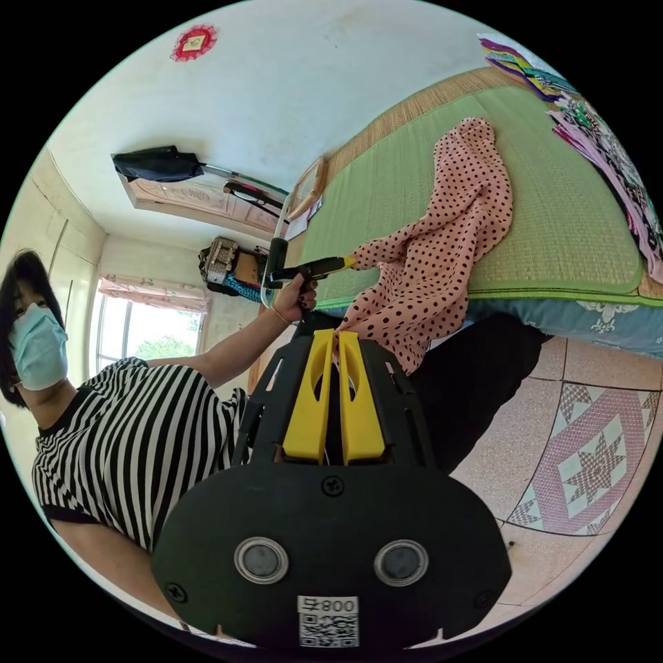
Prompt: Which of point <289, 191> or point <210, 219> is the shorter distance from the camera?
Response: Point <289, 191>

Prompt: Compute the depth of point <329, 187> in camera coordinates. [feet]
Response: Around 2.6 ft

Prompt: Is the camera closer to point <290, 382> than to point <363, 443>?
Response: No

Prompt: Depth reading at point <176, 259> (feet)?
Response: Around 7.4 ft

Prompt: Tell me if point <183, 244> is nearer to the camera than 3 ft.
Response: No

